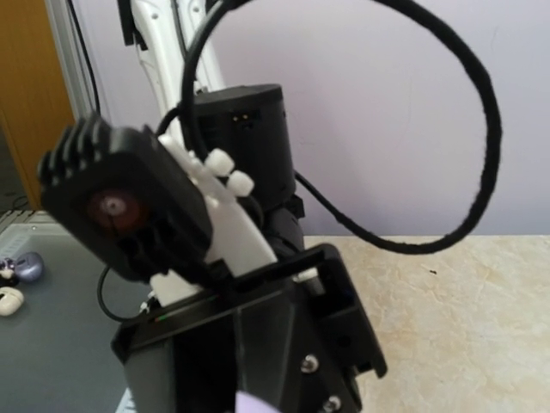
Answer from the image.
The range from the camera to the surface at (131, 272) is 13.3cm.
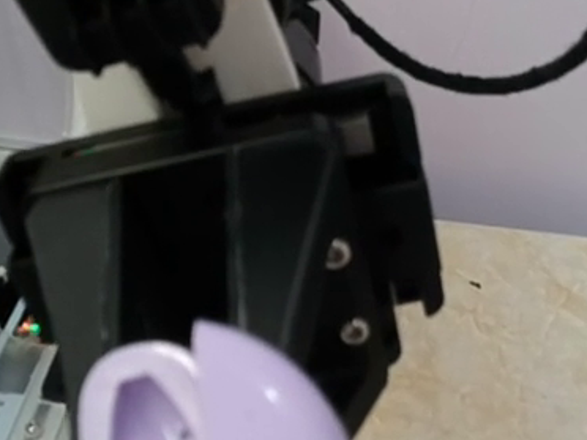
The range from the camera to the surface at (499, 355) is 60.2cm.
